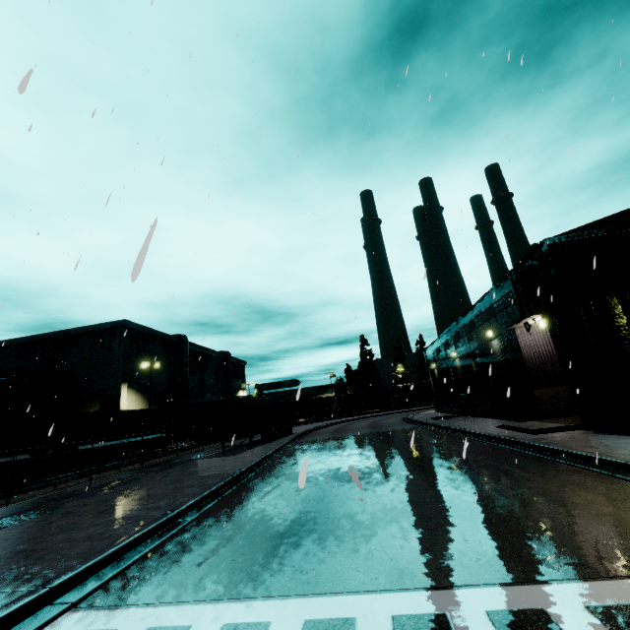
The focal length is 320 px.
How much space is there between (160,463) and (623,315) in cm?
2815

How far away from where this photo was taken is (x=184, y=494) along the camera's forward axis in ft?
34.2

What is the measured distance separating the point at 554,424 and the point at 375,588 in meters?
13.8

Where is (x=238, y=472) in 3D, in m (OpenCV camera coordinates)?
(-3.25, 6.68, 13.41)

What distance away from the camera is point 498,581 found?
4109mm

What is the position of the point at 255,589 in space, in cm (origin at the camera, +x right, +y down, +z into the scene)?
(-88, 406, 466)

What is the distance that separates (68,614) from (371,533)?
497cm

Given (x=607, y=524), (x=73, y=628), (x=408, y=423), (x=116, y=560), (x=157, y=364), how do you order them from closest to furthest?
(x=73, y=628)
(x=607, y=524)
(x=116, y=560)
(x=408, y=423)
(x=157, y=364)

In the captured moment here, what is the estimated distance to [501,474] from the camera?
900cm

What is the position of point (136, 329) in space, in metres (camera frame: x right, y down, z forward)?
(-23.27, 1.86, 41.03)

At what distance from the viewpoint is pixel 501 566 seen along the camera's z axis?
4.44 metres

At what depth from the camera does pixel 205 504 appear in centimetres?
962

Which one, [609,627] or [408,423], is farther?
[408,423]

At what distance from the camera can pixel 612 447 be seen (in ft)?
30.9

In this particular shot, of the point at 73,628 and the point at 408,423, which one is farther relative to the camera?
the point at 408,423

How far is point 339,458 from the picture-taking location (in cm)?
1553

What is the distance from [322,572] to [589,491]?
6169mm

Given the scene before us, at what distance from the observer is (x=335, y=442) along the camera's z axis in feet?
74.4

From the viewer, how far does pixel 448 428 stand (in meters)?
20.7

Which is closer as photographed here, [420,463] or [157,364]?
[420,463]

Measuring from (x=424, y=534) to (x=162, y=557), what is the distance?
5104mm

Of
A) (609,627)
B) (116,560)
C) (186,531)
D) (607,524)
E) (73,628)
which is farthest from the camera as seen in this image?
(186,531)

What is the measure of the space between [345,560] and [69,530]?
24.4 ft
